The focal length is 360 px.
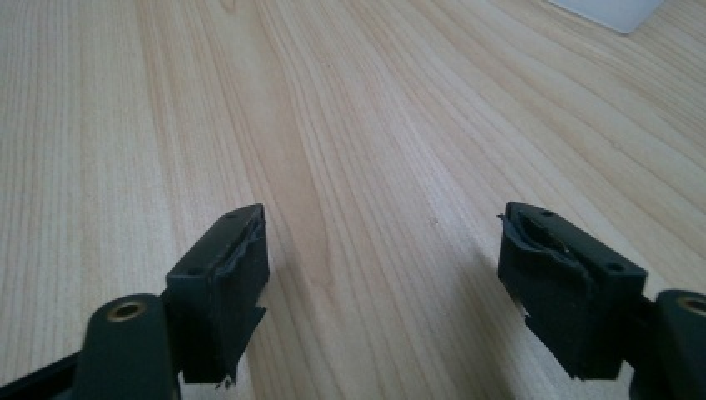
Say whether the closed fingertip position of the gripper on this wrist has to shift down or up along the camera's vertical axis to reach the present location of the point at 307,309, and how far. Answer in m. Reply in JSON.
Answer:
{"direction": "down", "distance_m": 0.023}

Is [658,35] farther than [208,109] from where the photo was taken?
Yes

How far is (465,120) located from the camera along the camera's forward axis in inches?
5.29

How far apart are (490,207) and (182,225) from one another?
97 mm

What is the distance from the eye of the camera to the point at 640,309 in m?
0.060

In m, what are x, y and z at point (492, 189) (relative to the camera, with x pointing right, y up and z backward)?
(0.046, 0.003, -0.119)

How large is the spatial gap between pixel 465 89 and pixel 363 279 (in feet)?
0.287

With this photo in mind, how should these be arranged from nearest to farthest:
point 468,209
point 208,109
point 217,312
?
point 217,312 → point 468,209 → point 208,109

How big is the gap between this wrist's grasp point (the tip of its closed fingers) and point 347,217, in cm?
1.1

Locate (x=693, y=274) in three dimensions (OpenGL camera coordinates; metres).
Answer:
(0.098, -0.021, -0.103)

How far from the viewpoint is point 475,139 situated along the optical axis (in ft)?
0.426

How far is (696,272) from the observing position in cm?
10.4

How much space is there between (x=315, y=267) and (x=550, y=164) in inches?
3.43

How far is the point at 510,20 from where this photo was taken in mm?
166

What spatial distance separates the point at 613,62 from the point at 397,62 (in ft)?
0.298

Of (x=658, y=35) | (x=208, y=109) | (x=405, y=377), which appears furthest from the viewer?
(x=658, y=35)

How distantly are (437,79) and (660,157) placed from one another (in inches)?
3.27

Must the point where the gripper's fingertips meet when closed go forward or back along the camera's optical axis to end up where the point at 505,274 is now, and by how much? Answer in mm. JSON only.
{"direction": "back", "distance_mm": 18}

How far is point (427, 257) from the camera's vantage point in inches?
4.21

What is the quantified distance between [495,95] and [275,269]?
0.105 metres

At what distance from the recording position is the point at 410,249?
0.108m

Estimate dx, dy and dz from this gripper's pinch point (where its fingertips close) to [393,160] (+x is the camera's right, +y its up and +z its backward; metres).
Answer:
(0.005, 0.020, -0.013)

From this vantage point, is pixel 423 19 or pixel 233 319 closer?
pixel 233 319

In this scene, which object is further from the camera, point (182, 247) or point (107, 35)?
point (107, 35)

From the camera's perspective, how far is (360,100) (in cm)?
14.0

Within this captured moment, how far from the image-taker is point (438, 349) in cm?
9.4

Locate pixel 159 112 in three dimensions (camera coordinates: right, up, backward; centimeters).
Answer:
(-7.4, 3.3, -13.7)
